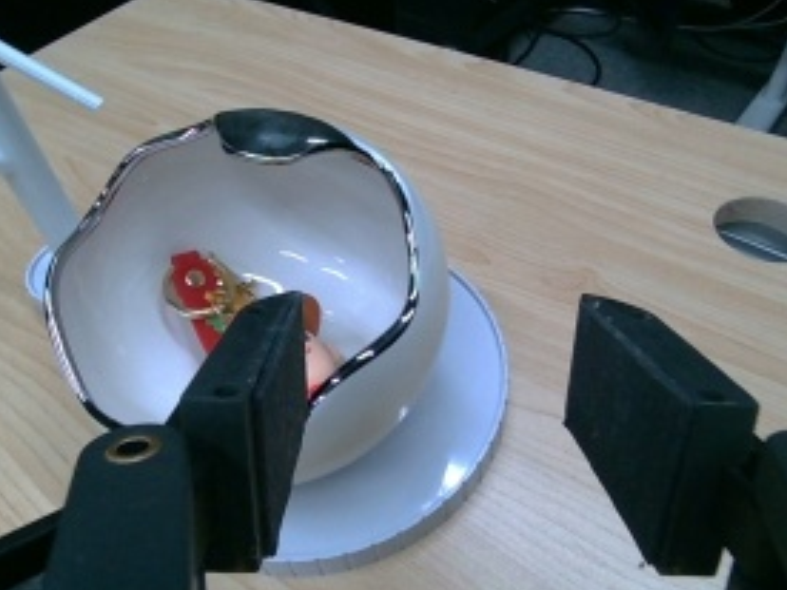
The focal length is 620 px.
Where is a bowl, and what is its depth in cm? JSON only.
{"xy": [258, 200], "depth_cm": 26.2}
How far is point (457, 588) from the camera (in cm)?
22.0
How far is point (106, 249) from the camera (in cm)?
23.4
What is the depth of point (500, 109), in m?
0.40
